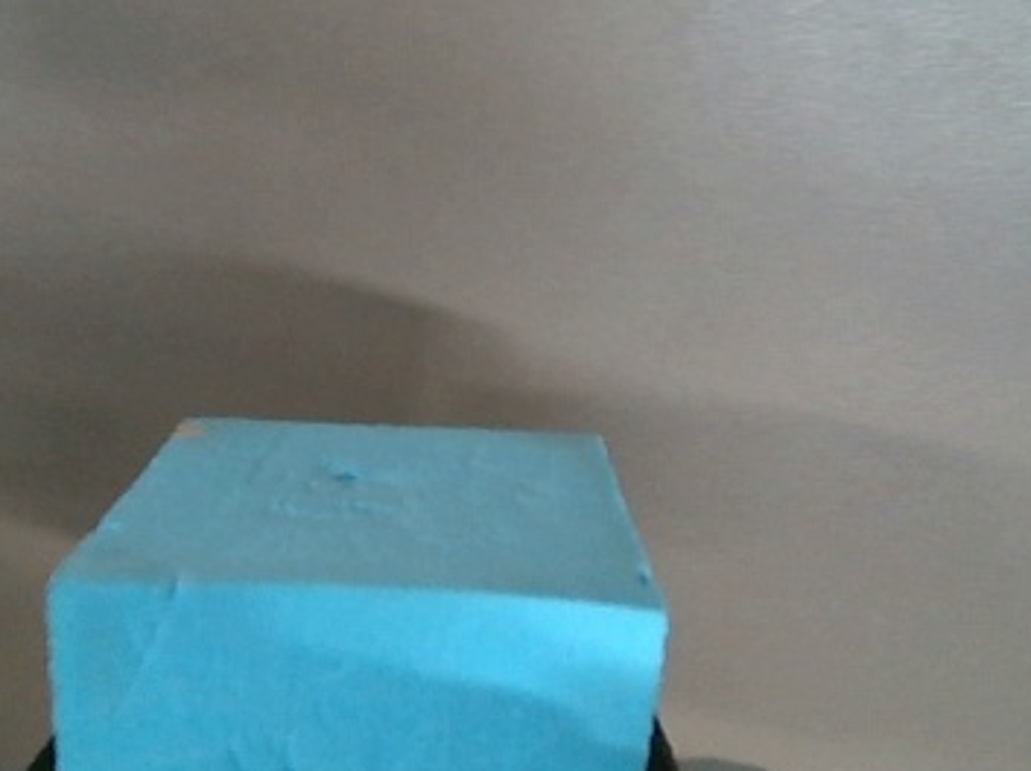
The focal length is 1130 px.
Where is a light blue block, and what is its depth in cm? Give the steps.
Pixel: (357, 658)
Opposite edges: (54, 696), (655, 696)
Apparent size = 655 - 54 = 601 px
True size: about 5.9 cm
Distance = focal length * true size / apparent size = 1130 * 5.9 / 601 = 11.1 cm
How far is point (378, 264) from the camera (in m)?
0.217
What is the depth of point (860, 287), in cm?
21.0
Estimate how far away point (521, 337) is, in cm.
21.8
